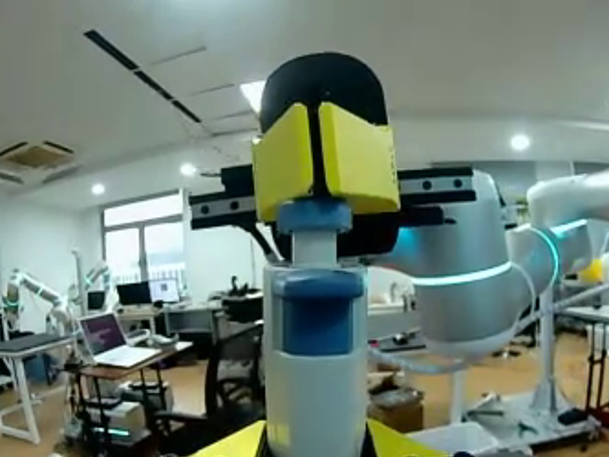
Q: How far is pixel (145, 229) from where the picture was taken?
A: About 5.70 metres
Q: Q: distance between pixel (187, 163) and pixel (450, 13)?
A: About 3.40 metres
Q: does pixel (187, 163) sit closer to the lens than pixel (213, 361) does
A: No
